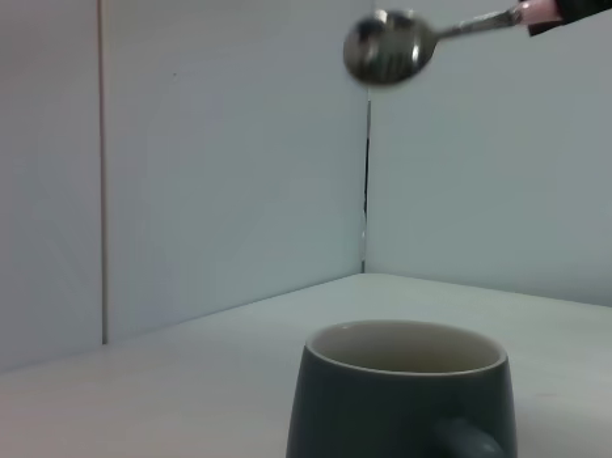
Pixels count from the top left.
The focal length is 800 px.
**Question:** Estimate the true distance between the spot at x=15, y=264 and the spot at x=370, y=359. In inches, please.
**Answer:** 12.1 inches.

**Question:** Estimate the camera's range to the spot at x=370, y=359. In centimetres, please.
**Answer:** 33.8 centimetres.

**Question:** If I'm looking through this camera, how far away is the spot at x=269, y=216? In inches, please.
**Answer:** 31.3 inches.

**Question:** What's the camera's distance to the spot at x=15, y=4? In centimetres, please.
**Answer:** 52.8 centimetres.

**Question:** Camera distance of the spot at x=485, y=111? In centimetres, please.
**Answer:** 88.3 centimetres.

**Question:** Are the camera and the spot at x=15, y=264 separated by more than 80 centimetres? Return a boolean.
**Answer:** False

